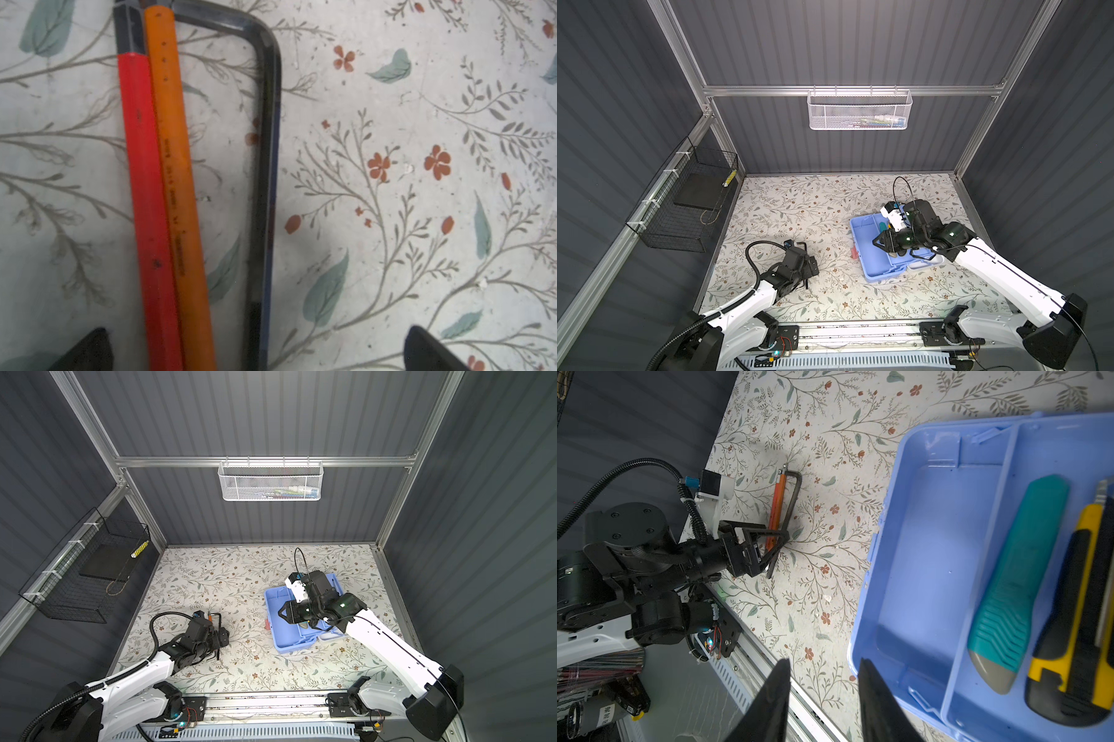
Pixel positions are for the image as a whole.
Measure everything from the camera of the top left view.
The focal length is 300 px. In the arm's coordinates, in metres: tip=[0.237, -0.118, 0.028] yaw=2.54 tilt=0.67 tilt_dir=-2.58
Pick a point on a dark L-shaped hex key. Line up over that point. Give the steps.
Dark L-shaped hex key: pixel (266, 167)
Going straight down, the gripper lands at: (238, 326)
Offset right in the image ≈ 0.010 m
Offset up in the image ≈ 0.056 m
Image right, in the arm's axes = (cos(yaw), sin(yaw)) = (cos(2.54), sin(2.54)) = (-0.824, 0.566)
Image up, in the arm's axes = (-sin(yaw), cos(yaw)) = (-0.566, -0.824)
Move = offset right × image right + offset up × image up = 0.010 × (-0.824, 0.566) + 0.056 × (-0.566, -0.824) = (-0.040, -0.040) m
New position = tip + move = (0.237, -0.118) + (-0.040, -0.040) = (0.197, -0.158) m
Length of the move = √((-0.040)² + (-0.040)²) = 0.057 m
Lined up already (within 0.02 m)? 0.057 ≥ 0.02, so no
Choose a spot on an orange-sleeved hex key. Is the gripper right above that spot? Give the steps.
Orange-sleeved hex key: pixel (177, 167)
Going straight down, the gripper lands at: (238, 326)
Offset right in the image ≈ -0.025 m
Offset up in the image ≈ 0.053 m
Image right, in the arm's axes = (cos(yaw), sin(yaw)) = (cos(2.54), sin(2.54)) = (-0.824, 0.566)
Image up, in the arm's axes = (-sin(yaw), cos(yaw)) = (-0.566, -0.824)
Move = offset right × image right + offset up × image up = -0.025 × (-0.824, 0.566) + 0.053 × (-0.566, -0.824) = (-0.009, -0.058) m
New position = tip + move = (0.237, -0.118) + (-0.009, -0.058) = (0.228, -0.176) m
Length of the move = √((-0.009)² + (-0.058)²) = 0.059 m
Lined up (within 0.02 m)? 0.059 ≥ 0.02, so no
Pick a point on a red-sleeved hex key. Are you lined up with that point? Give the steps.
Red-sleeved hex key: pixel (144, 185)
Going straight down, the gripper lands at: (238, 326)
Offset right in the image ≈ -0.035 m
Offset up in the image ≈ 0.048 m
Image right, in the arm's axes = (cos(yaw), sin(yaw)) = (cos(2.54), sin(2.54)) = (-0.824, 0.566)
Image up, in the arm's axes = (-sin(yaw), cos(yaw)) = (-0.566, -0.824)
Move = offset right × image right + offset up × image up = -0.035 × (-0.824, 0.566) + 0.048 × (-0.566, -0.824) = (0.002, -0.059) m
New position = tip + move = (0.237, -0.118) + (0.002, -0.059) = (0.239, -0.177) m
Length of the move = √(0.002² + (-0.059)²) = 0.059 m
Lined up (within 0.02 m)? 0.059 ≥ 0.02, so no
